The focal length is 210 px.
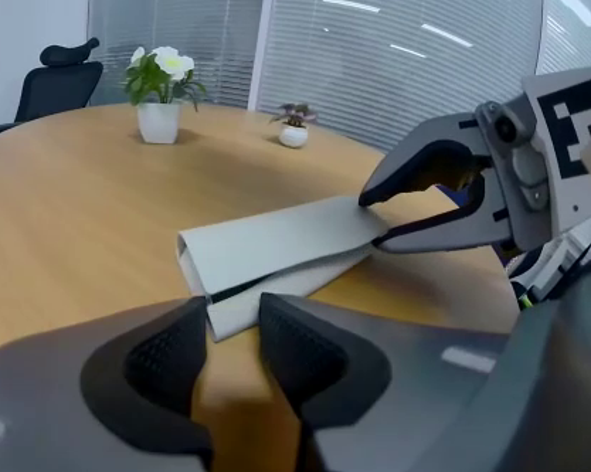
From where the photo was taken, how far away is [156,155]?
0.796 ft

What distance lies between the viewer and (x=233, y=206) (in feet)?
0.675

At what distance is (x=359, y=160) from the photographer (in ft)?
1.548

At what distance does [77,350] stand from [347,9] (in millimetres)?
974

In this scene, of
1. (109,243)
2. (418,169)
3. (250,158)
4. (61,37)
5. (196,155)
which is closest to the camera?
(109,243)

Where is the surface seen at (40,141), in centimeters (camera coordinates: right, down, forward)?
(-42.7, -14.5, 17.3)

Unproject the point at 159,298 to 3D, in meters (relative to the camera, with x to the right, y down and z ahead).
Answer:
(-0.078, 0.041, 0.111)

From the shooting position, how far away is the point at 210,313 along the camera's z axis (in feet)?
0.351

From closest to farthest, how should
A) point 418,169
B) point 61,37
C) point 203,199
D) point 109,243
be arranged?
point 109,243 → point 418,169 → point 203,199 → point 61,37

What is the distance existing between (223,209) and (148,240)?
0.079 metres

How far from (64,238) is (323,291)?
0.201 m

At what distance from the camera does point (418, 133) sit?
0.512ft

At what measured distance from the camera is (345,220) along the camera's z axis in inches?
6.89

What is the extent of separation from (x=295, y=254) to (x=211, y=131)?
0.383 metres

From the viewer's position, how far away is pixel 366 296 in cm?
16.8

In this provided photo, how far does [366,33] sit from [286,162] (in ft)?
2.219

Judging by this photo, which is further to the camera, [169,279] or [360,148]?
[360,148]

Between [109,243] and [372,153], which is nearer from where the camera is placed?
[109,243]

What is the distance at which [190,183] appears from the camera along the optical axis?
21.4 cm

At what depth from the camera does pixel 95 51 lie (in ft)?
1.838

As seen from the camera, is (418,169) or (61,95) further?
(61,95)

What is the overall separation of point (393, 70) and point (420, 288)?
2.639 ft

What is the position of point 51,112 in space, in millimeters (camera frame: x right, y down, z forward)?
(-1030, -501, 431)
